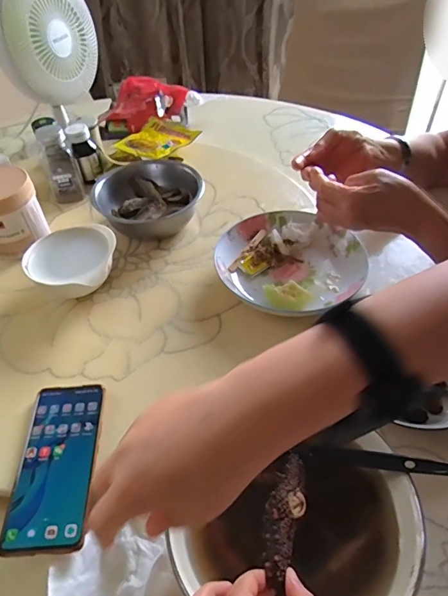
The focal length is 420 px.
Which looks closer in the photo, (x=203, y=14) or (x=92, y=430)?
(x=92, y=430)

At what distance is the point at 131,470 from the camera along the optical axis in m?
0.235

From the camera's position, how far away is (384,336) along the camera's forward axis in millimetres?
231

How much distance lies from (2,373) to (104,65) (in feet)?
4.399

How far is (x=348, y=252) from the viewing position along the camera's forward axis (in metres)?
0.563

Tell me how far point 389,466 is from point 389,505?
0.115 feet

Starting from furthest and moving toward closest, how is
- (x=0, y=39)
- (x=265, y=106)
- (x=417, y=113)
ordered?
(x=417, y=113) → (x=265, y=106) → (x=0, y=39)

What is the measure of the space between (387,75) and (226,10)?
1.836 ft

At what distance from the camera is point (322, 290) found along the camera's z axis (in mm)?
541

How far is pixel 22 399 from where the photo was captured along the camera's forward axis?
0.458 metres

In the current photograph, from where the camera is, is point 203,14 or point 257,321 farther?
point 203,14

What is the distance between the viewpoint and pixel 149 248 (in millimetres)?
619

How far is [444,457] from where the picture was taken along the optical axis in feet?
1.448

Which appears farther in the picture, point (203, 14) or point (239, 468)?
point (203, 14)

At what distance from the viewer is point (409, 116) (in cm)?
123.1

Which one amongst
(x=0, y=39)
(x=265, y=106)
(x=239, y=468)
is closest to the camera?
(x=239, y=468)

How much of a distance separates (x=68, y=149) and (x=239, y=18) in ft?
3.253

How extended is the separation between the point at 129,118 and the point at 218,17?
2.612 ft

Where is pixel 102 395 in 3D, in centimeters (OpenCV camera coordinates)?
(-13.2, 10.5, 45.7)

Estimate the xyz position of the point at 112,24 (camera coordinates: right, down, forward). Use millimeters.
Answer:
(-365, -898, 1386)

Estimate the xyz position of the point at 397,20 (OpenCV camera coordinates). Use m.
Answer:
(0.432, -0.690, 1.051)

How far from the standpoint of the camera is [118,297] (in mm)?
561

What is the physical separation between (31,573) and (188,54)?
1489mm
